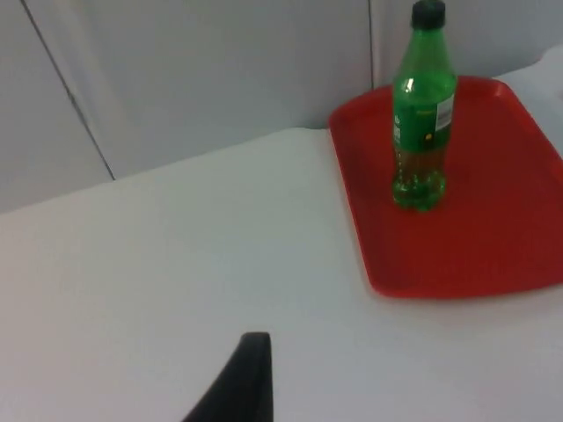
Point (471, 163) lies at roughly 67.9 cm from the camera.
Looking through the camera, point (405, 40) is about 75.6 cm away.
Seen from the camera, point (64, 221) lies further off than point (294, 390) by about 21.9 cm.
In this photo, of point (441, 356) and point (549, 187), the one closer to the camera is point (441, 356).
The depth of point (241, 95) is 73.0 cm.
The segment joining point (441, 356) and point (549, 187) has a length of 26.2 cm.
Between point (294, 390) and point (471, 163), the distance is 36.7 cm.
